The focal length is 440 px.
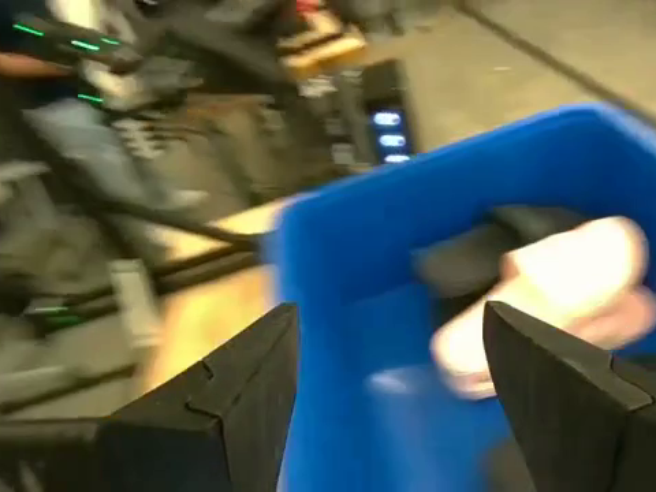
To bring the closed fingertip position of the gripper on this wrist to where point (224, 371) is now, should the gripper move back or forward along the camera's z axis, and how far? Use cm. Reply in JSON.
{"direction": "back", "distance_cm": 3.9}

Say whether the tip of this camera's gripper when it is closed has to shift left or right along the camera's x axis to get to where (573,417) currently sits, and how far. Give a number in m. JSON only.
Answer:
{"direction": "right", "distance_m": 0.021}

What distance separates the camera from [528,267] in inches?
19.38

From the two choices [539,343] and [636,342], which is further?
[636,342]

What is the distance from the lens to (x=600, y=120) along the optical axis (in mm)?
517

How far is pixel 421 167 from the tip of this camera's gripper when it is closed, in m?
0.469

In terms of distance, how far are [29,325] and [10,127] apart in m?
0.443

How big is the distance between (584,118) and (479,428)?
39.4cm

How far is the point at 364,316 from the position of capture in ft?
2.058

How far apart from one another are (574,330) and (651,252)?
0.127 m

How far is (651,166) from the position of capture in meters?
0.448

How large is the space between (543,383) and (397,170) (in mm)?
495

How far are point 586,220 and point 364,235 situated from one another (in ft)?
0.965

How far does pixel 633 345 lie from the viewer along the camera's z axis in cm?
46.7

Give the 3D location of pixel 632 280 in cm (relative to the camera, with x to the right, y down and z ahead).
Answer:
(33.5, 3.8, 46.5)

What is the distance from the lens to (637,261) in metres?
0.469

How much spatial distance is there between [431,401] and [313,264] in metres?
0.222

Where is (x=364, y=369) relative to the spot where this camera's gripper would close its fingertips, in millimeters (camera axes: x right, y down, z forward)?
(28, 138, 454)

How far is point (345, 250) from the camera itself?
1.992ft

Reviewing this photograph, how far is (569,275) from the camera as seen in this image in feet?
1.541

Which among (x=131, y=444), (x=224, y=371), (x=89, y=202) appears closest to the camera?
(x=131, y=444)

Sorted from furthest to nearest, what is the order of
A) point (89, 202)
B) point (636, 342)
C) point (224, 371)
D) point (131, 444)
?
point (89, 202) > point (636, 342) > point (224, 371) > point (131, 444)

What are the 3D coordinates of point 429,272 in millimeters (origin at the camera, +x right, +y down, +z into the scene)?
(131, 34, 565)

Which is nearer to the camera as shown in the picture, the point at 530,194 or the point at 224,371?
the point at 224,371

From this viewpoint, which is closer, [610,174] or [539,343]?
[539,343]

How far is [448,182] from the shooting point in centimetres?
56.3

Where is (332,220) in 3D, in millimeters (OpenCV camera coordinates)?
(7, -33, 583)
